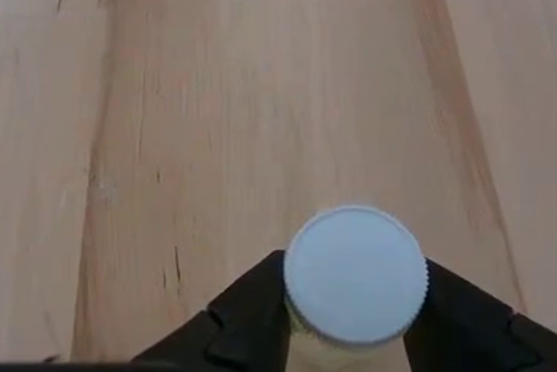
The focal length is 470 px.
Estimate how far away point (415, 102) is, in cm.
17.4
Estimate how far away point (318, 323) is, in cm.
8.1
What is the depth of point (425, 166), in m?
0.164
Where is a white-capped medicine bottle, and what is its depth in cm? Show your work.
Position in the image: (356, 278)
Endpoints: (283, 277), (428, 277)
Apparent size = 428 − 283 = 145 px
True size ≈ 2.6 cm
Depth = focal length × true size ÷ apparent size = 470 × 2.6 ÷ 145 = 8.4 cm
